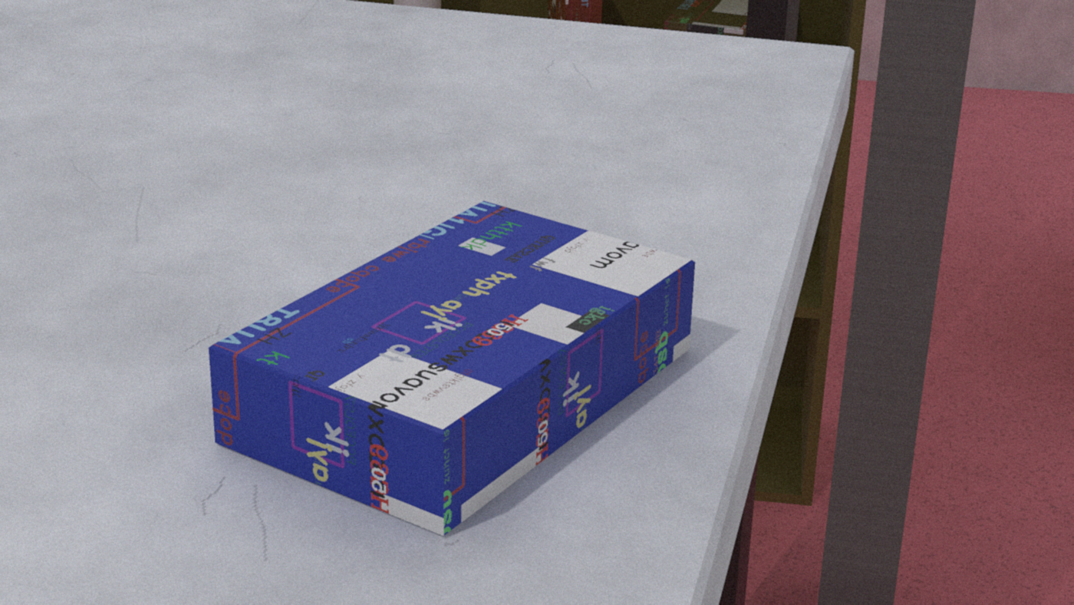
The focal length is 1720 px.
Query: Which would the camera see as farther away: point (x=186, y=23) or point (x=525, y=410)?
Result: Point (x=186, y=23).
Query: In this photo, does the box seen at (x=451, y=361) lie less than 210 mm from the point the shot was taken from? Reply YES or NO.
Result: NO.
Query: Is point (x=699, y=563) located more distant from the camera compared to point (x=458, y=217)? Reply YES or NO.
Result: NO.
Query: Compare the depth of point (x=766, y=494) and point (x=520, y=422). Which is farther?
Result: Point (x=766, y=494).
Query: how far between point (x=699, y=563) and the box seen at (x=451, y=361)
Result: 77 mm.
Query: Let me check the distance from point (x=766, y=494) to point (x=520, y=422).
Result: 1679 mm.
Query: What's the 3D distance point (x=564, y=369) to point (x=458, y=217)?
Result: 85 mm.
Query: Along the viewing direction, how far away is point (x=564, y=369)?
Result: 423 mm.
